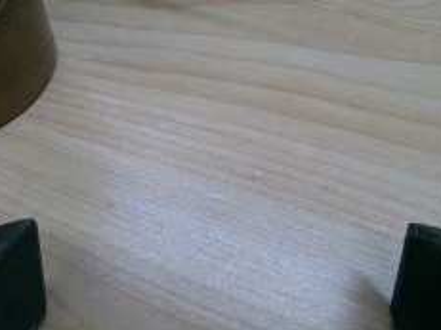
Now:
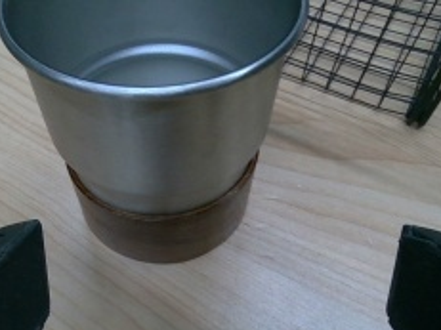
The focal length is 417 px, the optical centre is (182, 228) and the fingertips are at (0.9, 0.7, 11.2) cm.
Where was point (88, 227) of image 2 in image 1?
out of view
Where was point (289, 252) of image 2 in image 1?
[104, 116]
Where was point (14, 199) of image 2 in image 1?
out of view
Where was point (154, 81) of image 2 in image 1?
out of view
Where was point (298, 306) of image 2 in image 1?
[111, 174]
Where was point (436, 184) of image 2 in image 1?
[290, 21]
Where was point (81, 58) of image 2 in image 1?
out of view
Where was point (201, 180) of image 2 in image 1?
out of view
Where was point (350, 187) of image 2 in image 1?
[186, 36]
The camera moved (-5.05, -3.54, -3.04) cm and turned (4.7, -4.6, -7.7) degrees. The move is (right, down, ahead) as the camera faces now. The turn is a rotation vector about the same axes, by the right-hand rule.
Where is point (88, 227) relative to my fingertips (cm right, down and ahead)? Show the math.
In image 1: out of view, so can't triangulate
Estimated depth ≈ 16.7 cm
Right of the camera = (x − centre x) × depth ÷ focal length = (88 − 182) × 16.7 ÷ 417 = -3.8 cm
Down from the camera = (y − centre y) × depth ÷ focal length = (227 − 228) × 16.7 ÷ 417 = 0.0 cm
Offset = (right, down, depth) − fingertips = (-3.8, 0.0, 16.7) − (0.9, 0.7, 11.2) = (-4.7, -0.7, 5.5) cm
If I closed now, would that point be between the fingertips? no
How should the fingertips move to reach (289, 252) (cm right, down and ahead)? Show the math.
In image 1: (104, 116)
Lens distortion: small
Without the rotation = (104, 116) rotated by (-4.7, 4.6, 7.7) degrees = (152, 146)
Disparity in x = 152 − 289 = -137 px
Pixels from centre = 152 − 182 = -30 px
Depth = (focal length × move right − pixels from centre × move ahead) ÷ disparity = (417 × (-5.05) − (-30) × (-3.04)) ÷ (-137) = (-2105.85 − 91.2) ÷ (-137) = -2197.05 ÷ (-137) = 16.0 cm
Right of the camera = (x − centre x) × depth ÷ focal length = (289 − 182) × 16.0 ÷ 417 = 4.1 cm
Down from the camera = (y − centre y) × depth ÷ focal length = (252 − 228) × 16.0 ÷ 417 = 0.9 cm
Offset = (right, down, depth) − fingertips = (4.1, 0.9, 16.0) − (0.9, 0.7, 11.2) = (3.2, 0.2, 4.8) cm
If I closed now, would that point be between the fingertips? no
